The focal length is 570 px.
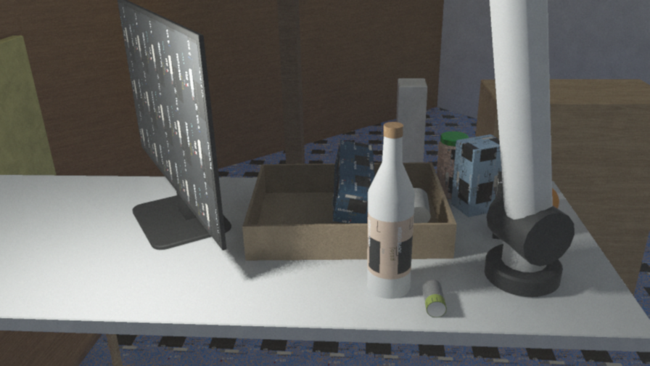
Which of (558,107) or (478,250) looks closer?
(478,250)

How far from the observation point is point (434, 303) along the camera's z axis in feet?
3.005

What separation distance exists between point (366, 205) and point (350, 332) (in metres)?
0.264

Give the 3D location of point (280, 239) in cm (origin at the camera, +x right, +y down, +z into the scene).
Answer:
(-8.5, 10.7, 107.6)

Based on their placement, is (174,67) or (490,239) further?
(490,239)

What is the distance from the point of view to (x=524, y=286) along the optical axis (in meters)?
0.962

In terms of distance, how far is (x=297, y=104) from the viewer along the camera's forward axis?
106.92 inches

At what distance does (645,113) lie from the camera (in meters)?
2.072

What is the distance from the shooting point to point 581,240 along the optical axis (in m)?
1.138

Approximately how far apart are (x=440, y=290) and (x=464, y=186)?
0.346m

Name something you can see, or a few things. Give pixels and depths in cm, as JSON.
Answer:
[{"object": "monitor", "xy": [174, 128], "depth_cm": 109.1}, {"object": "battery", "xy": [434, 298], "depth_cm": 92.1}, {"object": "box", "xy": [352, 182], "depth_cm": 110.8}]

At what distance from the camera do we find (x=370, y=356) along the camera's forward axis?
2.141 meters

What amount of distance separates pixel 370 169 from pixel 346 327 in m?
0.363

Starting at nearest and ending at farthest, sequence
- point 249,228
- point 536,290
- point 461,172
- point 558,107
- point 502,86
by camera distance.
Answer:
point 502,86 → point 536,290 → point 249,228 → point 461,172 → point 558,107

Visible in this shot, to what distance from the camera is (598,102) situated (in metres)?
2.072

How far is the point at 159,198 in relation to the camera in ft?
4.443

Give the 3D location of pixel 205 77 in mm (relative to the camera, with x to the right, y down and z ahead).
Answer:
(-181, -160, 859)

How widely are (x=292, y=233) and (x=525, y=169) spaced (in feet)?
1.417
